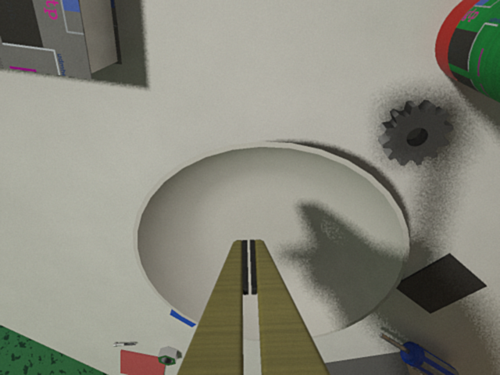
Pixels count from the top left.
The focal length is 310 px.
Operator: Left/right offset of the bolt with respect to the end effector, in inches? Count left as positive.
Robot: 5.4
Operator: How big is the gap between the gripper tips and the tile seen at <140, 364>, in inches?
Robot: 12.6
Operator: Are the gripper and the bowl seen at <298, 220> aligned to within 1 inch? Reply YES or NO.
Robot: NO.
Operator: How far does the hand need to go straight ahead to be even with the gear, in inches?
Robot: 2.7
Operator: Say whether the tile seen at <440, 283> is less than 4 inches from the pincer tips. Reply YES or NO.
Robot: NO.
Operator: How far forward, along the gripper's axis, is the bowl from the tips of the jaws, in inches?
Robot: 2.8
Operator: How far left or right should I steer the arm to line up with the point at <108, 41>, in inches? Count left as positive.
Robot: 2.9
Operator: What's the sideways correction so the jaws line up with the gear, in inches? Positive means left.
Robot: -4.2
